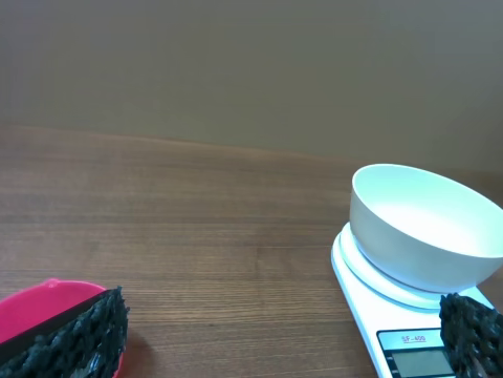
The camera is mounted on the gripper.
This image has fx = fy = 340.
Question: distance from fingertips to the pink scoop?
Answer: about 226 millimeters

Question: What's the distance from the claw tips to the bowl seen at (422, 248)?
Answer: about 207 millimeters

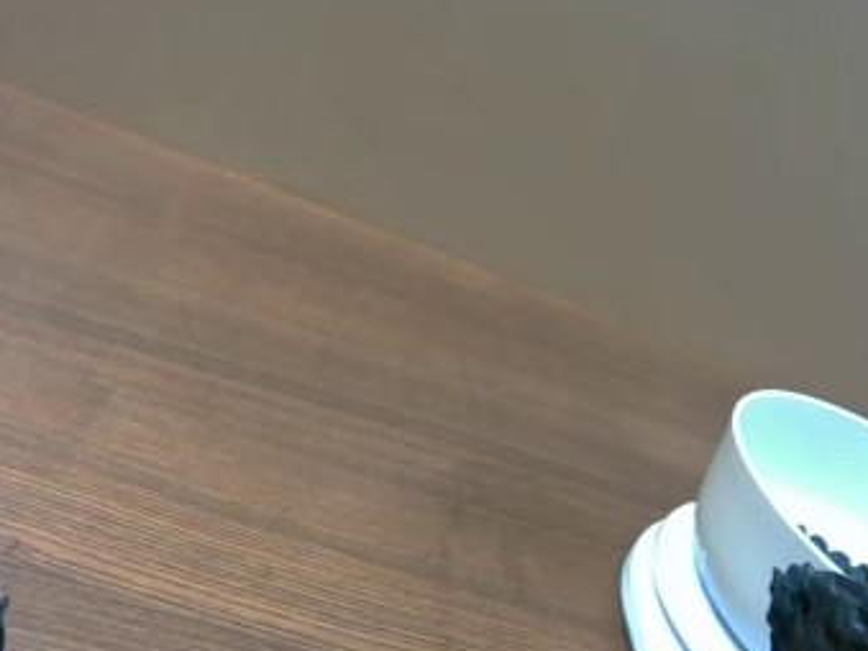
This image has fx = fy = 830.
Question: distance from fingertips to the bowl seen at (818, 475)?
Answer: about 367 millimeters

